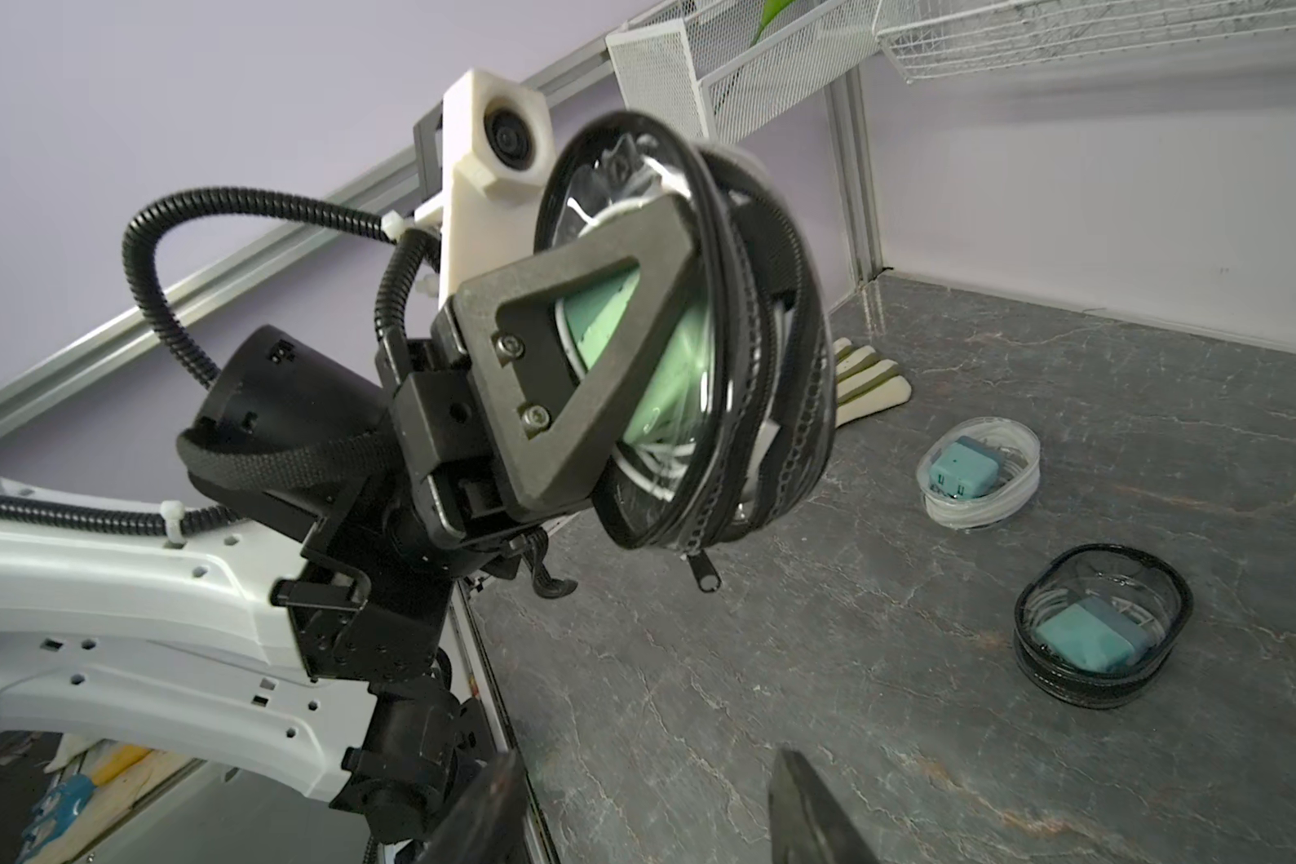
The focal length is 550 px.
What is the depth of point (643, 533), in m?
0.138
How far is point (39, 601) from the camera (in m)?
0.240
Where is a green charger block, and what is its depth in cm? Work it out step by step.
Position in the image: (1090, 634)
Opposite edges: (1072, 664), (1114, 608)
Span in the image = √((1114 - 1072)² + (664 - 608)²) = 70 px
Actual span ≈ 4.6 cm
Distance = focal length × actual span / span in the image = 550 × 4.6 / 70 = 36.1 cm
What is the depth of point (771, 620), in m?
0.483
